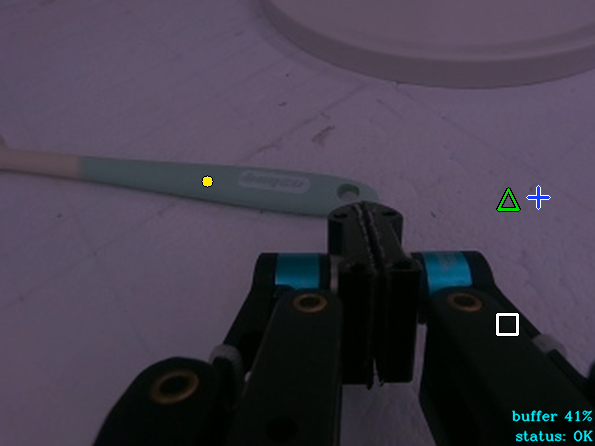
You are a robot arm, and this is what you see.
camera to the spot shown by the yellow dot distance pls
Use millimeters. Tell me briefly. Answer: About 140 mm from the camera.
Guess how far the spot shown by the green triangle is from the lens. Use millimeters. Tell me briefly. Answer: The camera is 128 mm from the spot shown by the green triangle.
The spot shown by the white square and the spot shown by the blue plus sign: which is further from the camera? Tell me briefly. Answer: The farther one is the spot shown by the blue plus sign.
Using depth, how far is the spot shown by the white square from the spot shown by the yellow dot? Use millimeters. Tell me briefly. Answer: Estimated: 105 mm.
